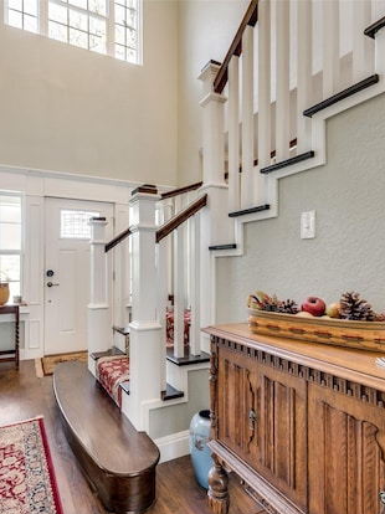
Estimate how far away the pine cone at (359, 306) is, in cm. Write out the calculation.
Edges: (341, 313), (375, 313)
Actual size: about 9.8 cm
Apparent size = 375 - 341 = 34 px
Focal length: about 330 px
Depth = focal length * actual size / apparent size = 330 * 9.8 / 34 = 95.1 cm
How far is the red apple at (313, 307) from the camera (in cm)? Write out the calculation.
Edges: (301, 306), (326, 306)
Actual size: about 8.0 cm
Apparent size = 326 - 301 = 25 px
Depth = focal length * actual size / apparent size = 330 * 8.0 / 25 = 105.6 cm
